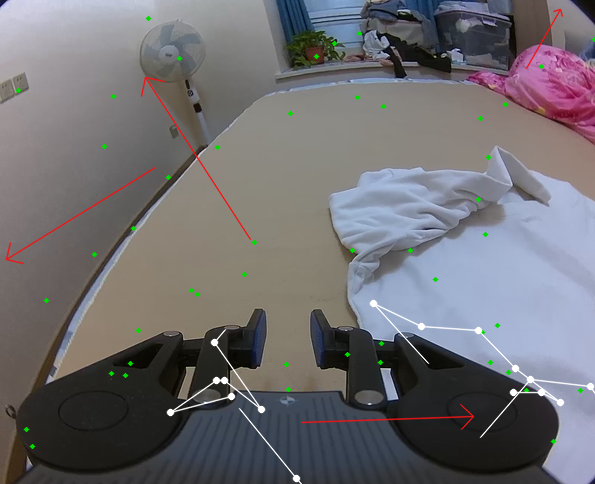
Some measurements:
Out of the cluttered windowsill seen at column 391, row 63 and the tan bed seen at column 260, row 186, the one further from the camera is the cluttered windowsill.
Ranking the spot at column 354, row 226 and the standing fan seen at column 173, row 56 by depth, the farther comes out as the standing fan seen at column 173, row 56.
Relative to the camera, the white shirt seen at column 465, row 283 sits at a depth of 23.3 centimetres.
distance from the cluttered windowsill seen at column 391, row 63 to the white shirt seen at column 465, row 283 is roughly 189.7 centimetres
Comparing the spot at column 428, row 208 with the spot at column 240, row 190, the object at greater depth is the spot at column 240, row 190.
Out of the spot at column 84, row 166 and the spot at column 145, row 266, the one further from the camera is the spot at column 84, row 166.
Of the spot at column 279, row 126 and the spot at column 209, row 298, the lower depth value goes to the spot at column 209, row 298.
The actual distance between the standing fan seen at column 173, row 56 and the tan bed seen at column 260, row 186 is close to 155.7 centimetres.
